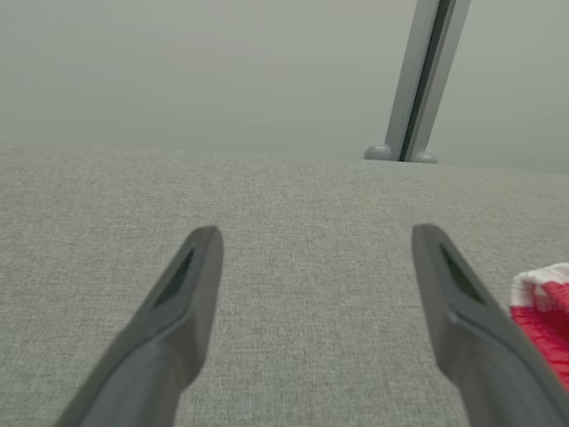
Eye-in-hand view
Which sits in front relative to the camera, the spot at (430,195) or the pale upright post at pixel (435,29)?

spot at (430,195)

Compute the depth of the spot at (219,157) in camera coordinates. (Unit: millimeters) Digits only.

360

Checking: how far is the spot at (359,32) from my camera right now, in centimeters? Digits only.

61

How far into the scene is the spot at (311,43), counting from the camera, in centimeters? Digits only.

62

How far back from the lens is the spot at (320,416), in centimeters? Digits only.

17

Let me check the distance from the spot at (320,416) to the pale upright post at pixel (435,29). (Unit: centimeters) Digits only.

58

